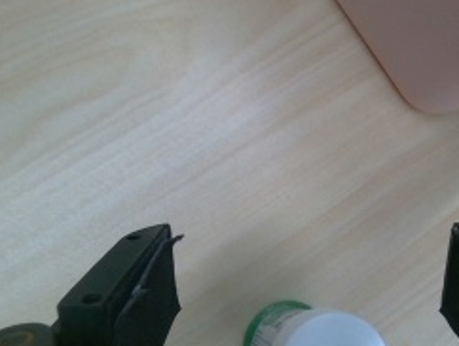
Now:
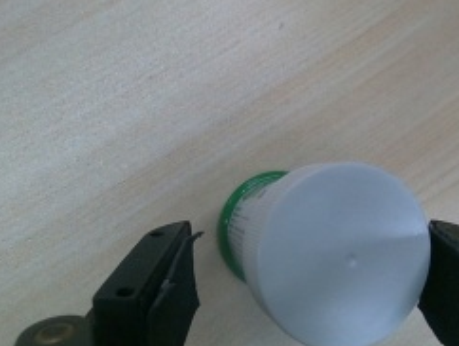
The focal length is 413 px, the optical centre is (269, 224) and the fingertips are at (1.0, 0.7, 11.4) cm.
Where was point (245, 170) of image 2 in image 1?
[264, 300]
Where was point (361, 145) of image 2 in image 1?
[348, 278]
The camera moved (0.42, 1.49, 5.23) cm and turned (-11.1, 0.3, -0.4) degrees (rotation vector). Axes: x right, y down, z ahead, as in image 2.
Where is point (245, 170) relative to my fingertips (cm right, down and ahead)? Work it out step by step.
Same point in image 1: (264, 300)
Lens distortion: small
Without the rotation = (264, 300) rotated by (11.1, -0.3, 0.4) degrees = (262, 219)
Parallax in y = 219 − 170 = 49 px
Pixels from centre = 219 − 224 = -5 px
Depth = (focal length × move down − pixels from centre × move ahead) / parallax = (413 × 1.49 − (-5) × 5.23) / 49 = (615.37 − (-26.15)) / 49 = 641.52 / 49 = 13.1 cm
Right of the camera = (x − centre x) × depth / focal length = (245 − 269) × 13.1 / 413 = -0.8 cm
Down from the camera = (y − centre y) × depth / focal length = (170 − 224) × 13.1 / 413 = -1.7 cm
From the fingertips = (right, down, depth) − fingertips = (-0.8, -1.7, 13.1) − (1.0, 0.7, 11.4) = (-1.8, -2.4, 1.7) cm
Between the fingers? no
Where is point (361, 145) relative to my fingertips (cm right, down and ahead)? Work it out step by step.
Same point in image 1: (348, 278)
Lens distortion: small
Without the rotation = (348, 278) rotated by (11.1, -0.3, 0.4) degrees = (345, 198)
Parallax in y = 198 − 145 = 53 px
Pixels from centre = 198 − 224 = -26 px
Depth = (focal length × move down − pixels from centre × move ahead) / parallax = (413 × 1.49 − (-26) × 5.23) / 53 = (615.37 − (-135.98)) / 53 = 751.35 / 53 = 14.2 cm
Right of the camera = (x − centre x) × depth / focal length = (361 − 269) × 14.2 / 413 = 3.2 cm
Down from the camera = (y − centre y) × depth / focal length = (145 − 224) × 14.2 / 413 = -2.7 cm
From the fingertips = (right, down, depth) − fingertips = (3.2, -2.7, 14.2) − (1.0, 0.7, 11.4) = (2.2, -3.4, 2.8) cm
Between the fingers? no
